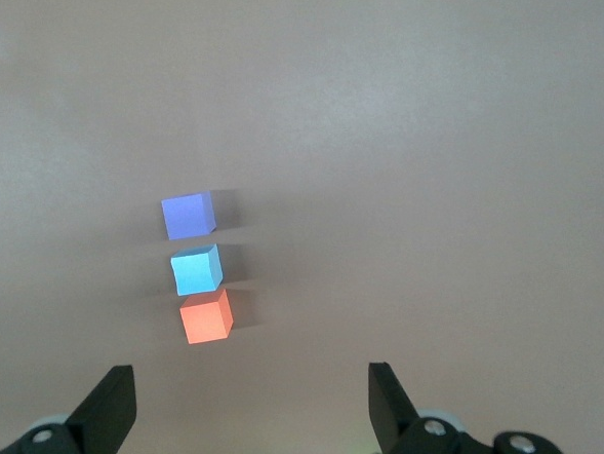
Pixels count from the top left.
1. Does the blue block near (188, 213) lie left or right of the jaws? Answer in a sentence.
The lateral correction needed for the blue block near (188, 213) is to the left.
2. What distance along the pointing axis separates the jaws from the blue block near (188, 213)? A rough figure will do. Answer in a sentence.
The remaining forward travel before the fingers are even with the blue block near (188, 213) is 0.42 meters.
